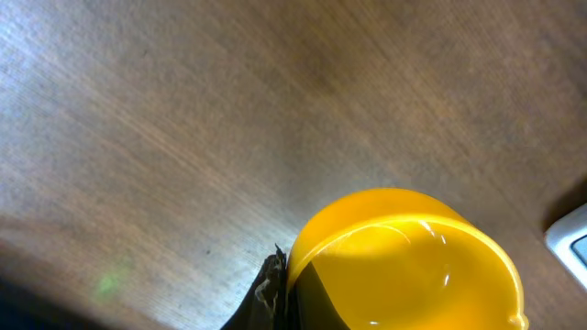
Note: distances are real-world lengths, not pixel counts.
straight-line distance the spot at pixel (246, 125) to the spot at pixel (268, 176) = 3 centimeters
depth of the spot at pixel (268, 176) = 16 centimeters
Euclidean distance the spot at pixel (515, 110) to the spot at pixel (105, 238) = 24 centimeters
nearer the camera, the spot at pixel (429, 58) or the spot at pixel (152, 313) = the spot at pixel (429, 58)
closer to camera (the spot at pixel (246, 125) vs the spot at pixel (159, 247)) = the spot at pixel (246, 125)
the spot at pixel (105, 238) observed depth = 17 centimeters
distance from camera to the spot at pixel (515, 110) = 16 centimeters
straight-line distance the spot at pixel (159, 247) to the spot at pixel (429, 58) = 18 centimeters
